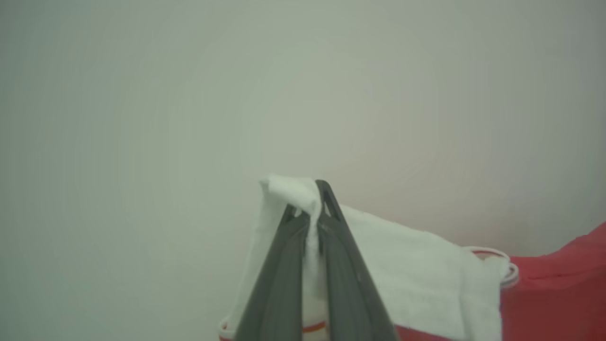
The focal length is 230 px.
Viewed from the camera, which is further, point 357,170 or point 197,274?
point 357,170

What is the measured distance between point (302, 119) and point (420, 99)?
0.200 m

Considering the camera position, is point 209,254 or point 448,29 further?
point 448,29

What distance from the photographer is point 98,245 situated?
0.712 ft

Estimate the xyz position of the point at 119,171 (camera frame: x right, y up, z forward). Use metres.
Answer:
(-0.175, 0.009, 0.213)

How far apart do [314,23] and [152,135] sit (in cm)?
23.6

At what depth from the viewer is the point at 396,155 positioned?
0.338 meters

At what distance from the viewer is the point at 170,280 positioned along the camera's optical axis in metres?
0.239

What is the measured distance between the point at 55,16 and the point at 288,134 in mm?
272

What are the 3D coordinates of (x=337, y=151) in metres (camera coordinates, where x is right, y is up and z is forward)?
(0.042, 0.035, 0.276)

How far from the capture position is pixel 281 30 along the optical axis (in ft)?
0.914

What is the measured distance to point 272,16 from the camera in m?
0.276

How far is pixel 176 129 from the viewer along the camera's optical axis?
221mm

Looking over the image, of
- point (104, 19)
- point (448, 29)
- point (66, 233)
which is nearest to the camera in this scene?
point (66, 233)

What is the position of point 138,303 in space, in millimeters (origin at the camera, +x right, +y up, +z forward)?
(-174, -131, 234)

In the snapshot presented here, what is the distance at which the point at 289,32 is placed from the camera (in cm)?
28.1

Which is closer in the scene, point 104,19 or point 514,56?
point 104,19

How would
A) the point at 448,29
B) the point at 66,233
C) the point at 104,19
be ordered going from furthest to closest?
the point at 448,29, the point at 104,19, the point at 66,233

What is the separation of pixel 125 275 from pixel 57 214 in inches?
3.35

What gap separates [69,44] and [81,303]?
0.269 metres

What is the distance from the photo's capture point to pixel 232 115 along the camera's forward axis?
0.763 ft

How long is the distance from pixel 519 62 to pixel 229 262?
1.711 ft

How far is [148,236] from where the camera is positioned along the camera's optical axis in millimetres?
227
